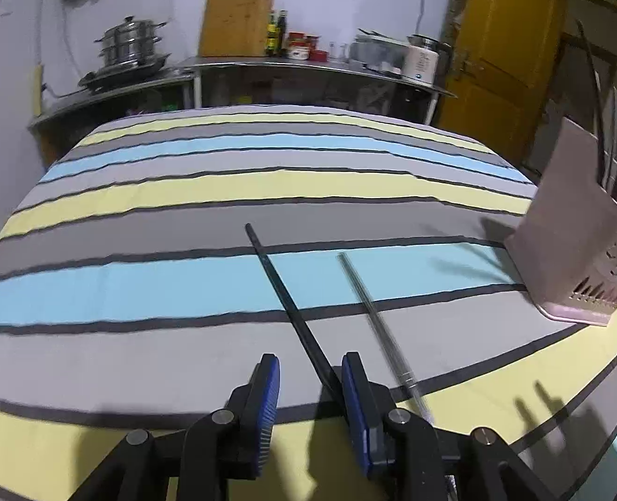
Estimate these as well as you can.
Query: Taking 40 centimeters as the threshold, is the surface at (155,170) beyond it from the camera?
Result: No
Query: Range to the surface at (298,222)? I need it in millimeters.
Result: 201 millimeters
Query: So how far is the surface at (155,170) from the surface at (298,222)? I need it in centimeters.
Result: 15.7 centimeters
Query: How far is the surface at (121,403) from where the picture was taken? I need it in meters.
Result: 0.095 meters
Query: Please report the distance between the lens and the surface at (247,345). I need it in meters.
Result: 0.128 meters
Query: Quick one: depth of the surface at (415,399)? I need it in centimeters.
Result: 11.5 centimeters
